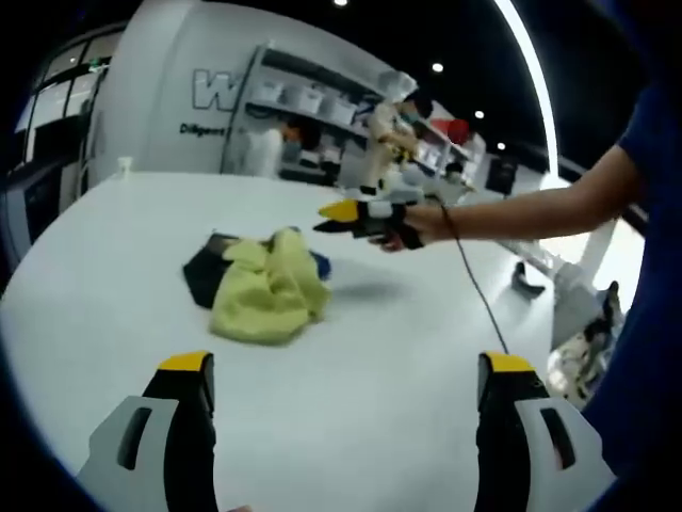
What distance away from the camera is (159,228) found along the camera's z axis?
1.102 feet

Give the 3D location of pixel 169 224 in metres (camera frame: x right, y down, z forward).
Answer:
(-0.367, -0.068, 0.363)

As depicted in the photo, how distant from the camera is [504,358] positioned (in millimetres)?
83

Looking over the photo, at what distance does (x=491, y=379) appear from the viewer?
2.86 inches

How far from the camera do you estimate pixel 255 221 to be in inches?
19.87

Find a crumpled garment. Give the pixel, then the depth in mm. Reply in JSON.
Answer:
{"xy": [264, 293], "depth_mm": 244}

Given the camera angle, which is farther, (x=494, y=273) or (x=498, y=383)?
(x=494, y=273)

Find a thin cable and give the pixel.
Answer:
(489, 310)

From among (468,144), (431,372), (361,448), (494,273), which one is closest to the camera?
(361,448)

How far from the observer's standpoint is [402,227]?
0.362 meters

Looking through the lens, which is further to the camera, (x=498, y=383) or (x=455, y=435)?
(x=455, y=435)

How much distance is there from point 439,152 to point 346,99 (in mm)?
1772

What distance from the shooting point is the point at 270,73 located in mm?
1770

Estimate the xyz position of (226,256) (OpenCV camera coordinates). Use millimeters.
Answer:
(-158, -1, 270)

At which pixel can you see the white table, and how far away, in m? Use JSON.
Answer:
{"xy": [384, 384], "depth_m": 0.221}

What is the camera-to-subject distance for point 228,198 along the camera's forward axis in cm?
59.3

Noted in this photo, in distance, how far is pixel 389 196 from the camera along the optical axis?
1.162 feet

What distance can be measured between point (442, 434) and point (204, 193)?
77.6 cm

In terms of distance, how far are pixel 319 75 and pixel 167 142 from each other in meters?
1.788

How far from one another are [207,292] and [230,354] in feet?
0.301
